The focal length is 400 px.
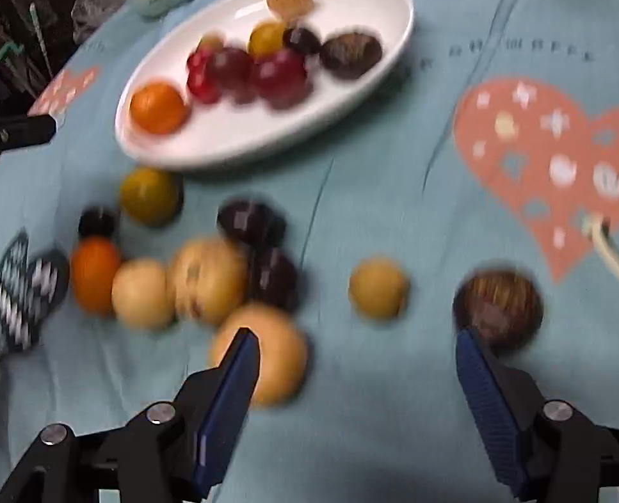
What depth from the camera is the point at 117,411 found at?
197mm

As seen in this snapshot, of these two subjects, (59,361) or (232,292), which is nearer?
(232,292)

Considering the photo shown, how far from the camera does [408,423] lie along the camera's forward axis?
15.6cm

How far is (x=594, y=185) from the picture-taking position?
0.171 m

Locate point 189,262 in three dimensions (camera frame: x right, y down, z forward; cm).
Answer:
(-6.1, 0.6, 19.5)

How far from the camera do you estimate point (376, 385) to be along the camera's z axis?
16.8 centimetres

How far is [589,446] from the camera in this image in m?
0.055

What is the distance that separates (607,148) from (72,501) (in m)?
0.275

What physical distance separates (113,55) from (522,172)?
50.4cm

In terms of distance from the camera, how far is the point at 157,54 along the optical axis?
13.10 inches

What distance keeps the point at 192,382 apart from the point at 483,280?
122 mm

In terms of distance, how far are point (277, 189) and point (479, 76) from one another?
0.156m

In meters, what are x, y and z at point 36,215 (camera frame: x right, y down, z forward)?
(-0.268, -0.031, 0.315)

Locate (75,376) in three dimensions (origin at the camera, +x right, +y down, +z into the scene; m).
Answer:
(-0.156, 0.082, 0.217)

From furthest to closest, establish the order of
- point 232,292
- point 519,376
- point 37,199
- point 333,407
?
1. point 37,199
2. point 232,292
3. point 333,407
4. point 519,376

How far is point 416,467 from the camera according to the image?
0.477 feet

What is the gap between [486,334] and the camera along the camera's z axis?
146mm

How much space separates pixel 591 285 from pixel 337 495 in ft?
0.504

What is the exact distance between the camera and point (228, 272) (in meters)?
0.190

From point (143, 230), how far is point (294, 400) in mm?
159

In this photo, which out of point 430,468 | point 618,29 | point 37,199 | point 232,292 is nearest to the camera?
point 430,468

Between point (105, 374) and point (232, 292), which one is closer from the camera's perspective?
point (232, 292)

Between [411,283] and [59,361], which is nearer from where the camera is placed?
[411,283]
